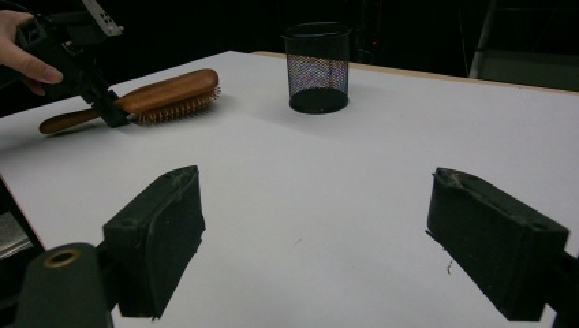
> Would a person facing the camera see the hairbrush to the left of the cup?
no
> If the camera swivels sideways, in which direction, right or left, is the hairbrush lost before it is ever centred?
right
